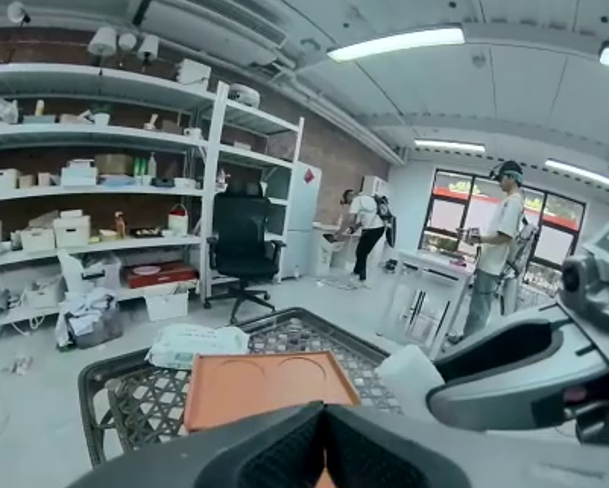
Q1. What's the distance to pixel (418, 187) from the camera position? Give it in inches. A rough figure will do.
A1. 209

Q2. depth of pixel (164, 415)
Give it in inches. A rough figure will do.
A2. 11

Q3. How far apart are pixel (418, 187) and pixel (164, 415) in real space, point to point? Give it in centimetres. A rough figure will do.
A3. 611

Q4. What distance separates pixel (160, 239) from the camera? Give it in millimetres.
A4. 1809

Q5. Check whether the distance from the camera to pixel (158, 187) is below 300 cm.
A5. yep

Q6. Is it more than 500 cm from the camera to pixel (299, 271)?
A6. nope

